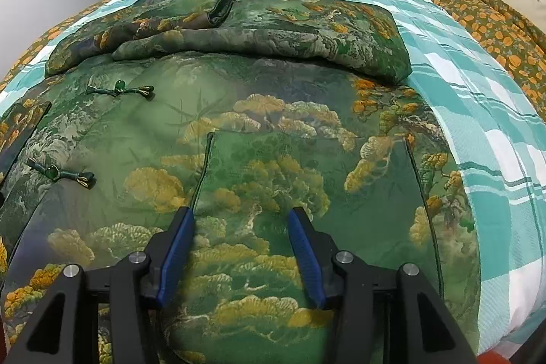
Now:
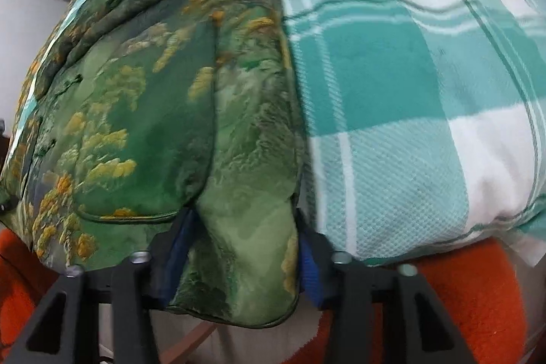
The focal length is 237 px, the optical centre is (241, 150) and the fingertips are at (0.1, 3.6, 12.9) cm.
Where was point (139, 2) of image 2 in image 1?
[272, 43]
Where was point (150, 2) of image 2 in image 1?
[288, 54]
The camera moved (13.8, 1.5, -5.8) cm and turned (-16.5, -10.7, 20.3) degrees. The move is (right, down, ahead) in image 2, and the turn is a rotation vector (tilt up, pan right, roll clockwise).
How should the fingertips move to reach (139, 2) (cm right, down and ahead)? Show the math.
In image 1: (272, 43)
Lens distortion: too large to triangulate
Depth ≈ 22.3 cm
Right of the camera ≈ -12.2 cm
Down from the camera ≈ -17.7 cm
Offset = (right, down, depth) - fingertips = (-12.2, -17.7, 22.3) - (0.1, 3.6, 12.9) = (-12.3, -21.3, 9.4) cm
Between the fingers? no
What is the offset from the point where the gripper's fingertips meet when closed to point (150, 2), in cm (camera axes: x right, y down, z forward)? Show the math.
In image 1: (288, 54)
Lens distortion: too large to triangulate
Depth ≈ 22.2 cm
Right of the camera ≈ -10.5 cm
Down from the camera ≈ -17.2 cm
Offset = (right, down, depth) - fingertips = (-10.5, -17.2, 22.2) - (0.1, 3.6, 12.9) = (-10.6, -20.8, 9.3) cm
Between the fingers? no
